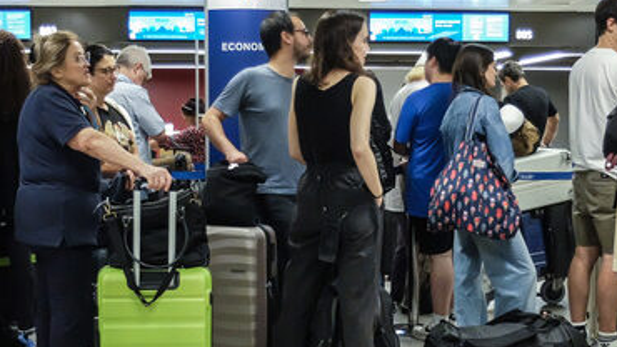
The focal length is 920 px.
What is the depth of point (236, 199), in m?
3.87
